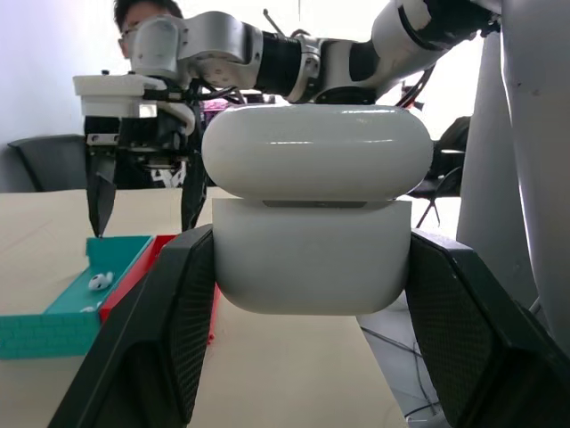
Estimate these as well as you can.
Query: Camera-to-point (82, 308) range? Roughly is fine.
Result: around 347 millimetres
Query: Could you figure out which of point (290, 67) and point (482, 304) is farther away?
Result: point (290, 67)
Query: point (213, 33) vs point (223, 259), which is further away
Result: point (213, 33)
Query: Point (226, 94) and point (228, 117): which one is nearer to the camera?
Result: point (228, 117)
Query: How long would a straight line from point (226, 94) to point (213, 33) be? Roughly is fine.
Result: around 69 millimetres
